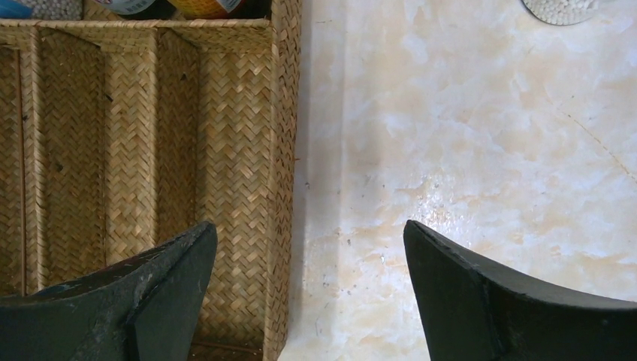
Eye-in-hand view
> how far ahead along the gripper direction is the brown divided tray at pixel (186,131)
Around 11.4 centimeters forward.
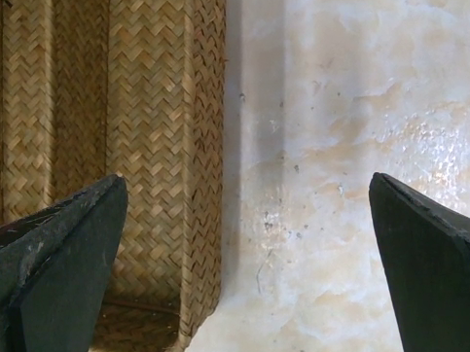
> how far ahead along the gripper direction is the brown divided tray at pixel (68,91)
Around 9.4 centimeters forward.
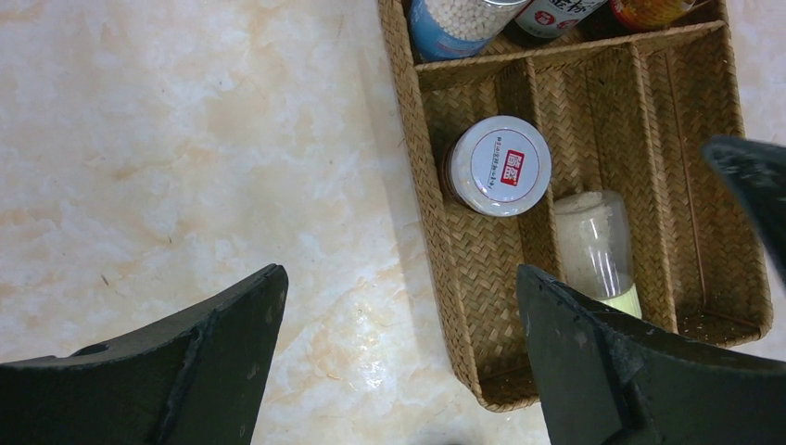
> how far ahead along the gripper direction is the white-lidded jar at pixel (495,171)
Around 9.9 centimeters forward.
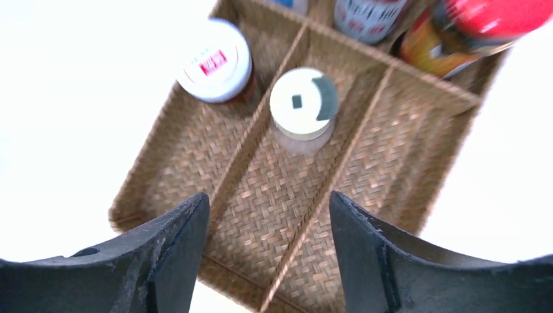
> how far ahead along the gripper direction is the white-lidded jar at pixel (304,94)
Around 8.2 centimeters forward.
